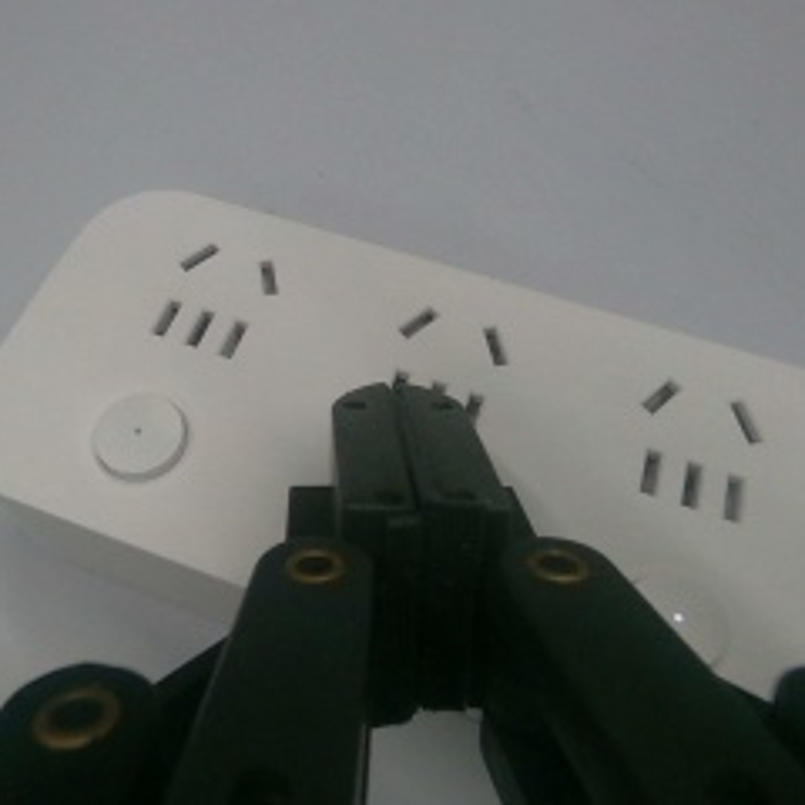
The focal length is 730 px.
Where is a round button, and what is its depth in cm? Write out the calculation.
Position in the image: (139, 437)
Edges: (98, 459), (182, 417)
Size in pixels = sqrt((182 - 98)^2 + (459 - 417)^2) = 94 px
Real size: about 1.5 cm
Distance from the camera = focal length * real size / size in pixels = 730 * 1.5 / 94 = 11.6 cm
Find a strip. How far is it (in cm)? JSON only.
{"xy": [109, 320], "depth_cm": 12.8}
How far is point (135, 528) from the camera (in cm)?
11.1
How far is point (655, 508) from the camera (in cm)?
11.1
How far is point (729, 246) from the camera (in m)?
0.177
